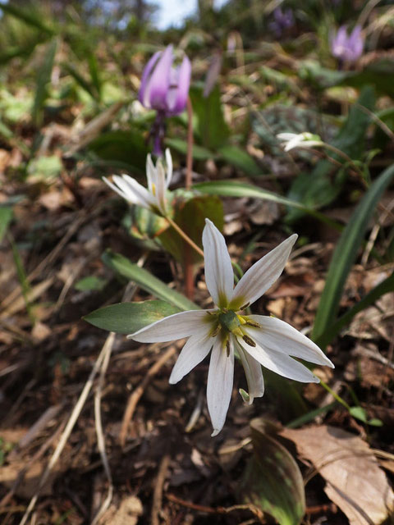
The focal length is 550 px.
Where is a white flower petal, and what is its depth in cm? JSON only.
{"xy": [220, 384], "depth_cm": 12.0}
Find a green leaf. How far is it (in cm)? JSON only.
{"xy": [257, 194], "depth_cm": 17.8}
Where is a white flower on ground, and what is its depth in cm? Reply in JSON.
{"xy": [235, 329], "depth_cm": 12.4}
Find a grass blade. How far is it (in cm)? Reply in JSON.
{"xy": [147, 280], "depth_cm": 16.1}
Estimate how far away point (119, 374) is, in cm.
19.3
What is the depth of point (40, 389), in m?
0.205
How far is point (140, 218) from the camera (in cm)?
18.2
